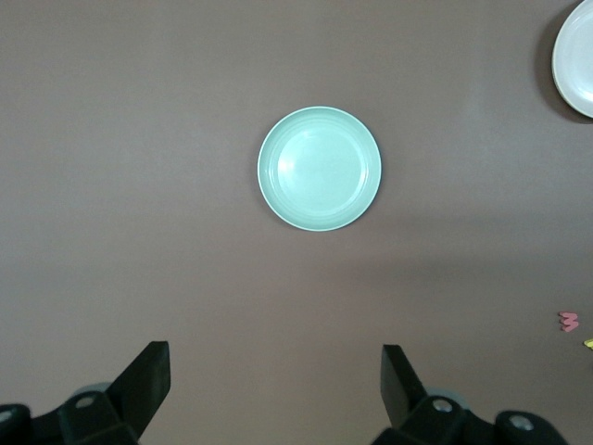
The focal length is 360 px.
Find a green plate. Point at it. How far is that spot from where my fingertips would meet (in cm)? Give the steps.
Where the fingertips would meet: at (276, 362), depth ≈ 16.4 cm
Green plate: at (320, 158), depth ≈ 59.8 cm
Forward = object depth − fingertip depth = 59.8 − 16.4 = 43.4 cm
Right of the fingertips ≈ 4.5 cm
Down from the fingertips ≈ -17.6 cm
Total distance = √(forward² + right² + down²) = √(43.4² + 4.5² + (-17.6)²) = 47.0 cm
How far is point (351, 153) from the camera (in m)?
0.595
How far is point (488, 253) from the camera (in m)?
0.617
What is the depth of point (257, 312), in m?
0.638
